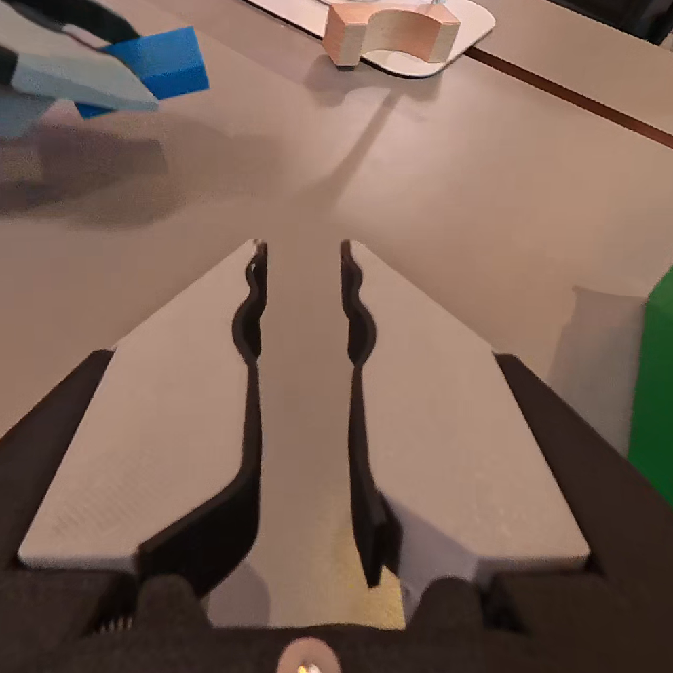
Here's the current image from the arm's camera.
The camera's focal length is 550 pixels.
Depth estimate for the surface at (x=387, y=379), please.
A. 9cm
B. 5cm
=> A. 9cm
Along the viewing direction, how far away is the surface at (x=355, y=15)?
A. 8cm
B. 35cm
C. 16cm
D. 76cm
=> B. 35cm
Compare the depth of the surface at (x=325, y=539) and the surface at (x=288, y=165). Which is farther?
A. the surface at (x=288, y=165)
B. the surface at (x=325, y=539)
=> A. the surface at (x=288, y=165)
How far is the surface at (x=325, y=539) from the surface at (x=177, y=360)?
A. 12cm
B. 8cm
=> A. 12cm
What depth would a depth sensor at the camera report for the surface at (x=646, y=622)?
A. 12cm
B. 6cm
=> B. 6cm
